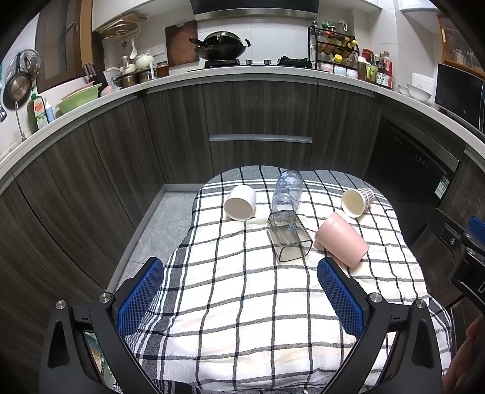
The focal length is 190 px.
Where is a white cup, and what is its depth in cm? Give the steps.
Pixel: (239, 204)
Edge pixels: (235, 219), (246, 185)
Size in pixels = sqrt((246 - 235)**2 + (219 - 185)**2) = 36 px
True size ~ 8.5 cm
Distance = focal length * true size / size in pixels = 190 * 8.5 / 36 = 44.9 cm
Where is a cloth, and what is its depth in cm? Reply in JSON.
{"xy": [233, 319], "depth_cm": 26.8}
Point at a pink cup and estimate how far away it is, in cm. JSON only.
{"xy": [336, 234], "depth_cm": 32.2}
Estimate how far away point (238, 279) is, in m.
0.33
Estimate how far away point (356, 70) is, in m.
0.83
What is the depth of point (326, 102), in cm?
80.1
